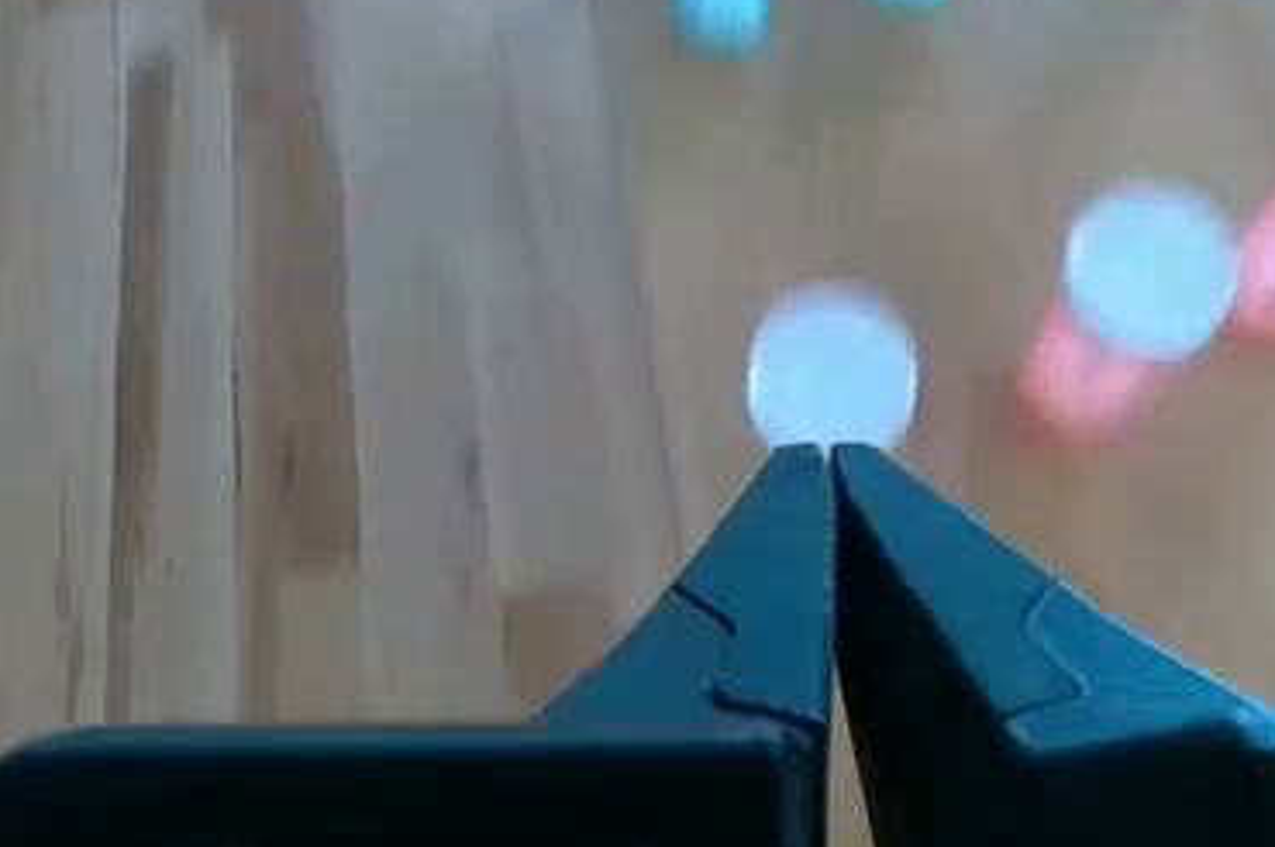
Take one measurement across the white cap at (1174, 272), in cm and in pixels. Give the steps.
True size ≈ 2.7 cm
Edge pixels: (1066, 272), (1235, 272)
Apparent size = 1235 - 1066 = 169 px
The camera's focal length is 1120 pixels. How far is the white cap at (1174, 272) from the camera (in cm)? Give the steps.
Depth = focal length × true size / apparent size = 1120 × 2.7 / 169 = 17.9 cm
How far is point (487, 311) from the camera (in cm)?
41.2
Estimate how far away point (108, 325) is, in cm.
41.6
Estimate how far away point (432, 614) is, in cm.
36.9
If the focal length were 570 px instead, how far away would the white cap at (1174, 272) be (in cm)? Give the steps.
Depth = focal length × true size / apparent size = 570 × 2.7 / 169 = 9.1 cm
